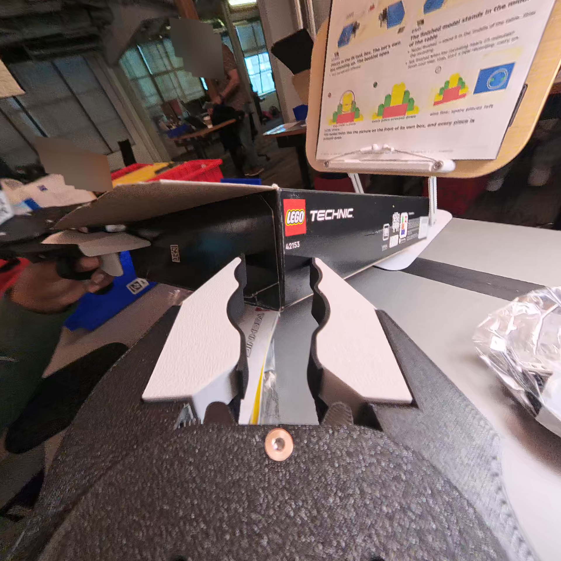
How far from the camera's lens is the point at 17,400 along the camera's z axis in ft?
1.156

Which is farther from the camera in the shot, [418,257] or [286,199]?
[418,257]

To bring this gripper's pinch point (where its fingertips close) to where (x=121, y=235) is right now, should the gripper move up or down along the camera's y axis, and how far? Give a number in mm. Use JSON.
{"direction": "up", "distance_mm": 34}

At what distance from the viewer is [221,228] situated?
16.7 cm

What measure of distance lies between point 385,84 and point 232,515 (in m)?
0.486

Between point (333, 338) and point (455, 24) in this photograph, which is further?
point (455, 24)

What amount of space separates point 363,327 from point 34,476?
0.533 metres

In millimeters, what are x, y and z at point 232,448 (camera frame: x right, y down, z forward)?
(-10, 35, 49)

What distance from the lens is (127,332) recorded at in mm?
483

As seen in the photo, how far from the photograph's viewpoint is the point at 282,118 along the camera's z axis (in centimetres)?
486.3

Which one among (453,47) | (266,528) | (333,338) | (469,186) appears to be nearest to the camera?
(266,528)

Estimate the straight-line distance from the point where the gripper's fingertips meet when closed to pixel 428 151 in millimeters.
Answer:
323

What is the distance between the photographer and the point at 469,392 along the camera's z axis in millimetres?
252

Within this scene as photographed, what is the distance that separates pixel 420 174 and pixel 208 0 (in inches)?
237.27

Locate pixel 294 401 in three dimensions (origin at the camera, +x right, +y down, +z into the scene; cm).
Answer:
(1.8, 15.0, 29.3)

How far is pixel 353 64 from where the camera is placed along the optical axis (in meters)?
0.380

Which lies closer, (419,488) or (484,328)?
(419,488)

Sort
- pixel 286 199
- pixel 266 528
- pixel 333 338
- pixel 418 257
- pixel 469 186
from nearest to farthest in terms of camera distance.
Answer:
pixel 266 528
pixel 333 338
pixel 286 199
pixel 418 257
pixel 469 186

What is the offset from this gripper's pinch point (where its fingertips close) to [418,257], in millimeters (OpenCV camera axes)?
(249, -26, 271)

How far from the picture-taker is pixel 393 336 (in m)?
0.081

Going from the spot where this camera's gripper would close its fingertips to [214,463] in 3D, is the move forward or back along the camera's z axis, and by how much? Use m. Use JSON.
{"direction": "back", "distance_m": 0.106}

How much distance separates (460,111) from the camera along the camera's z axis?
298 millimetres

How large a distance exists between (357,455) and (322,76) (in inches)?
21.92

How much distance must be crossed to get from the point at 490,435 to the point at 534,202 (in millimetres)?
2066

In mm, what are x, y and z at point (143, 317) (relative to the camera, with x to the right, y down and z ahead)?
(-296, 79, 509)

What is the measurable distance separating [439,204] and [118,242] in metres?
2.011

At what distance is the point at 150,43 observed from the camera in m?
4.978
